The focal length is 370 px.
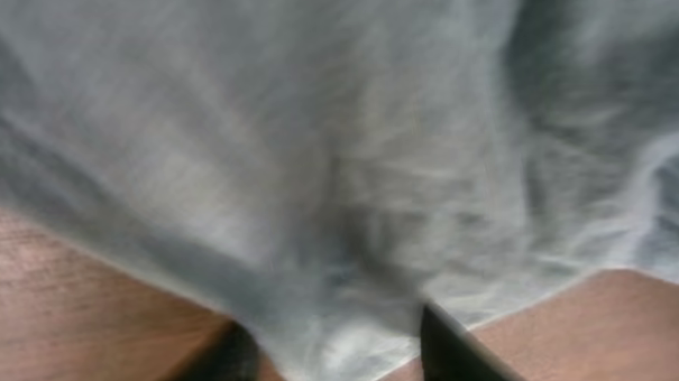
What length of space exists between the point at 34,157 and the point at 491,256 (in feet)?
0.353

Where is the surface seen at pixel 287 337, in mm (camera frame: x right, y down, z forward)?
(-14, 41, 101)

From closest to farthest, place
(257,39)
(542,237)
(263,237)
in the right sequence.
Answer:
(257,39)
(263,237)
(542,237)

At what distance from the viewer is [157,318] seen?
8.8 centimetres

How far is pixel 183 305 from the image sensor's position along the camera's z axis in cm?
8.8

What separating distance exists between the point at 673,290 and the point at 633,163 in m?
0.084

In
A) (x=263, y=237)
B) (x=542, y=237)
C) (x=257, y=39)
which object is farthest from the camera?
(x=542, y=237)

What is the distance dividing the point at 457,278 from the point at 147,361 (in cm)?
8.8

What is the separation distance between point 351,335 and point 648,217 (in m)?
0.099

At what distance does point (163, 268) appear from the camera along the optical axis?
0.265 feet

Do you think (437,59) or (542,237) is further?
(542,237)

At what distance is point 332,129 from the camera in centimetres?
7.4

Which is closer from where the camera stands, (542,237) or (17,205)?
(17,205)

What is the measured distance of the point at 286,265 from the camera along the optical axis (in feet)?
0.291

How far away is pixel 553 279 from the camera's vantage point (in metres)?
0.115

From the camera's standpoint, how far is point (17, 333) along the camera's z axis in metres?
0.081

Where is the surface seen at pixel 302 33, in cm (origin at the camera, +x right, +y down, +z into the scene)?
(-0.6, -2.7, 6.3)

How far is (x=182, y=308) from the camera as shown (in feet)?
0.290

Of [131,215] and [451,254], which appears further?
[451,254]

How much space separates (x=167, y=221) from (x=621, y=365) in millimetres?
212

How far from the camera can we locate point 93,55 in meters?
0.059

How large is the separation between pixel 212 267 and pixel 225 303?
0.012 metres

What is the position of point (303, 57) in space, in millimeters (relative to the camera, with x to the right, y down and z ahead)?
(-6, -24, 65)
